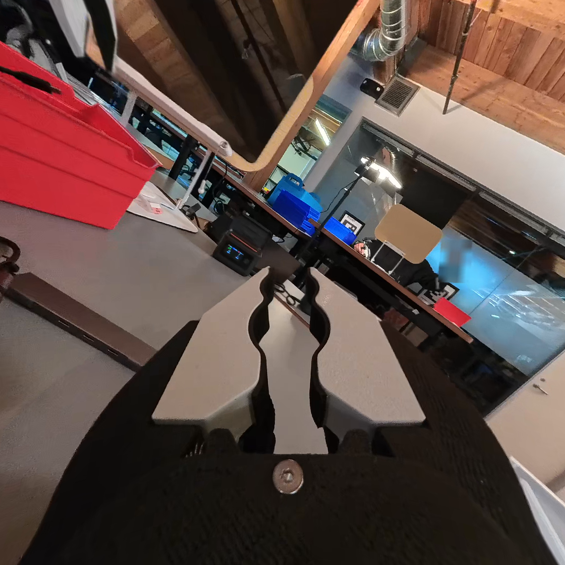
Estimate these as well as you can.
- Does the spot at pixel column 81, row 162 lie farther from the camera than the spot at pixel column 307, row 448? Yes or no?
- Yes
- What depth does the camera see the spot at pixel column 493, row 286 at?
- 318.9 centimeters
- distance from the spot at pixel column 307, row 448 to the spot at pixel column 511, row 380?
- 414.7 centimeters
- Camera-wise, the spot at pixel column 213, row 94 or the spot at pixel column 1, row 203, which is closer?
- The spot at pixel column 1, row 203
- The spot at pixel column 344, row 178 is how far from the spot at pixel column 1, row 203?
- 413.2 centimeters
